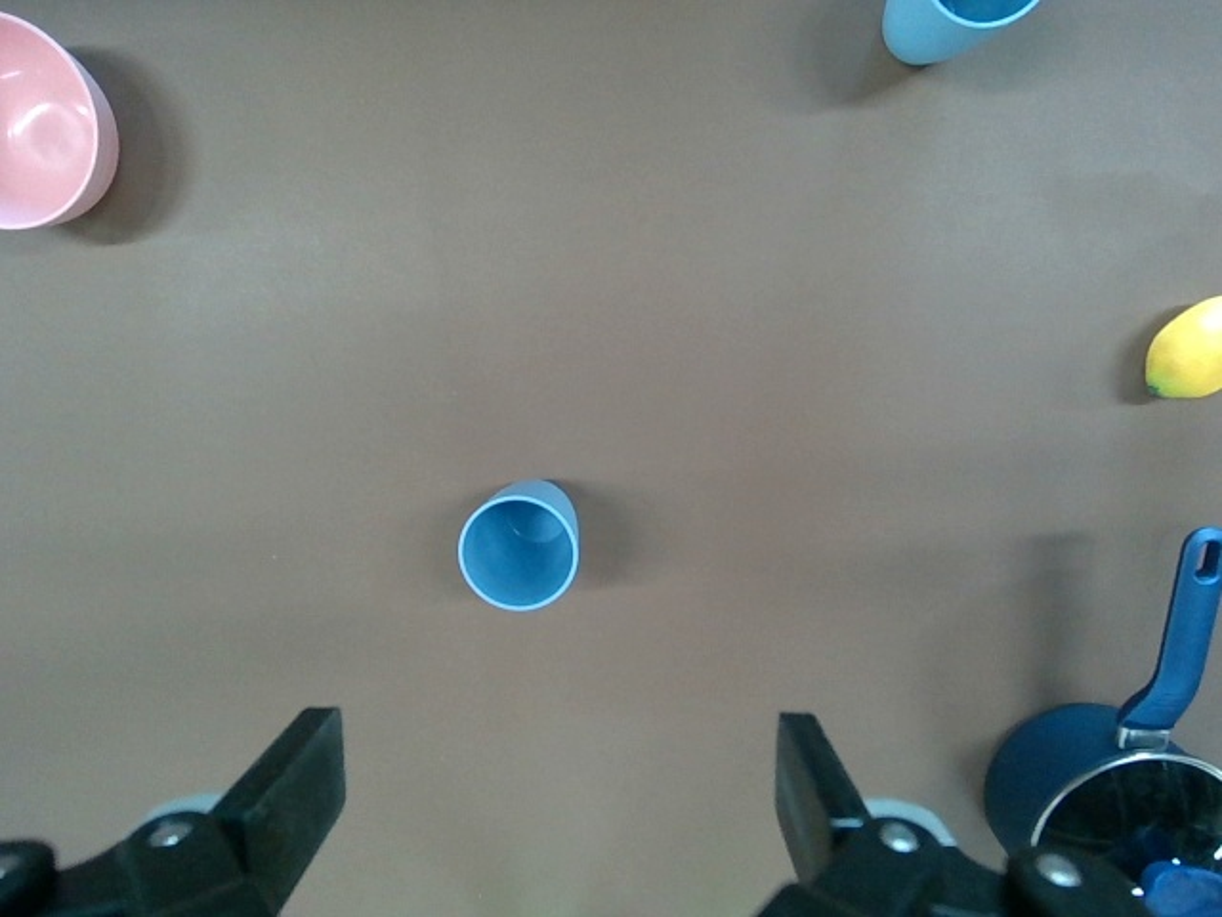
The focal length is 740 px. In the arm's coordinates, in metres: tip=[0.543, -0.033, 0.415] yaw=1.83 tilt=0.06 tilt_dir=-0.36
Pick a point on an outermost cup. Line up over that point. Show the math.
Outermost cup: at (520, 549)
Going straight down, the gripper lands at: (614, 450)
Error right in the picture ≈ -0.073 m
Error up in the picture ≈ -0.074 m
Picture right, in the arm's axes = (cos(yaw), sin(yaw)) = (cos(1.83), sin(1.83)) = (-0.256, 0.967)
Picture up, in the arm's axes = (-sin(yaw), cos(yaw)) = (-0.967, -0.256)
Move = error right * picture right + error up * picture up = -0.073 * (-0.256, 0.967) + (-0.074) * (-0.967, -0.256) = (0.090, -0.052) m
Target = tip + move = (0.543, -0.033) + (0.090, -0.052) = (0.633, -0.085) m
Length of the move = sqrt(0.090^2 + (-0.052)^2) = 0.104 m
Lined up before the move (within 0.02 m)? 0.104 >= 0.02, so no
